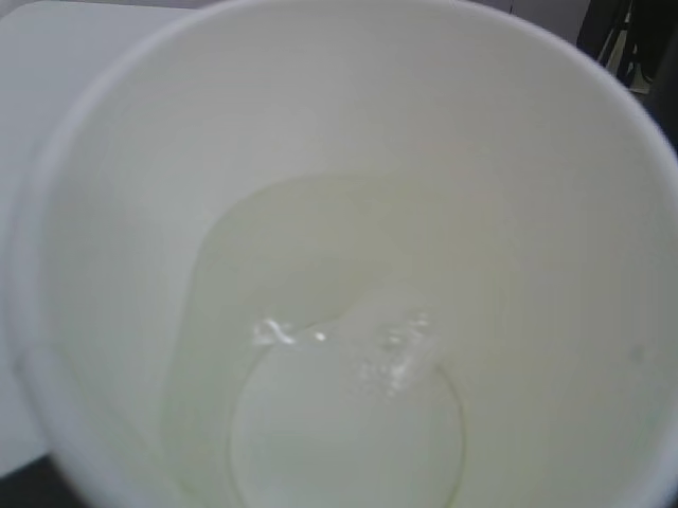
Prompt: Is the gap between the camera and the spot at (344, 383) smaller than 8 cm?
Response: no

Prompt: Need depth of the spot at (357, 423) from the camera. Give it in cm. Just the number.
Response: 22.1

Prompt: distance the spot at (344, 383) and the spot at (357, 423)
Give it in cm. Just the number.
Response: 5.7

